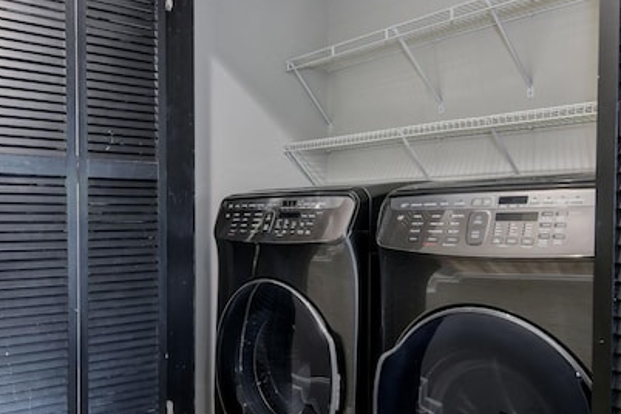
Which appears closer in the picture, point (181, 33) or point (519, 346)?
point (519, 346)

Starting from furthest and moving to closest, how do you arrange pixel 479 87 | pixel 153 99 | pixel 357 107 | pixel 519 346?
1. pixel 357 107
2. pixel 479 87
3. pixel 153 99
4. pixel 519 346

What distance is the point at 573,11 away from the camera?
2.00 metres

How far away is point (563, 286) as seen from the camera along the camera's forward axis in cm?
118

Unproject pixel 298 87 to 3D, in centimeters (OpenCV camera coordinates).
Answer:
(-6, -60, 281)

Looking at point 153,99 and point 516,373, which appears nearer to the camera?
point 516,373

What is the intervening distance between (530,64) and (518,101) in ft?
0.45

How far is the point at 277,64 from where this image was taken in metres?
2.73

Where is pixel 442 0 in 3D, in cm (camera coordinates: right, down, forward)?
(56, -87, 241)

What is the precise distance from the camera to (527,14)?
2.12 meters

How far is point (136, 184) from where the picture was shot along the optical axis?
186cm

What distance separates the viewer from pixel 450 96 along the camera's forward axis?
237 centimetres

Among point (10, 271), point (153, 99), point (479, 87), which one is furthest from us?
point (479, 87)

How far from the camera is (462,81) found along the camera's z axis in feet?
7.65

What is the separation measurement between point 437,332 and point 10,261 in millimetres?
1249

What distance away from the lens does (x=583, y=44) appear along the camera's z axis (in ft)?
6.49

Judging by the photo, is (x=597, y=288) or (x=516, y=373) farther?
(x=516, y=373)

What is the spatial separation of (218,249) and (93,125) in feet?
2.05

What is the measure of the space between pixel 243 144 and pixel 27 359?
1.34m

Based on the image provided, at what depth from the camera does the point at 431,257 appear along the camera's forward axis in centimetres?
140

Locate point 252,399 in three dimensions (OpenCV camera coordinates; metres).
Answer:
(-0.21, 0.69, 1.95)

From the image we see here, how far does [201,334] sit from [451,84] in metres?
1.51

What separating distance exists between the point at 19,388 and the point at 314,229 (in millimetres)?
1011
